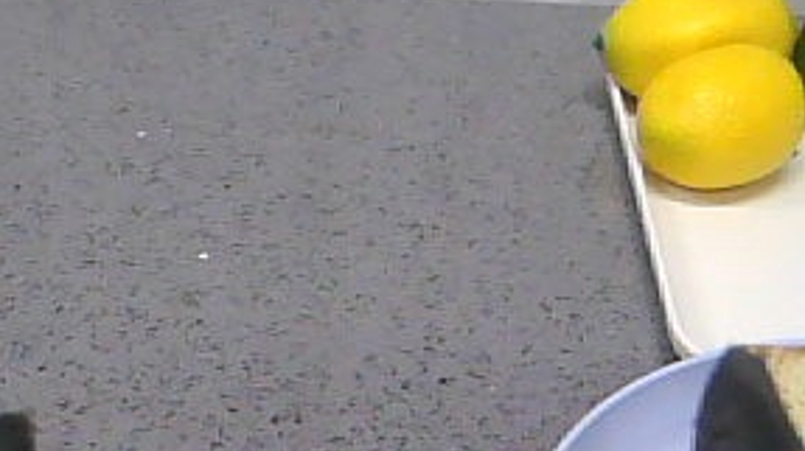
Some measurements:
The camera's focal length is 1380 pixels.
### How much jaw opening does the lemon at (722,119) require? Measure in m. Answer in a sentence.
The breadth of the lemon at (722,119) is about 0.07 m.

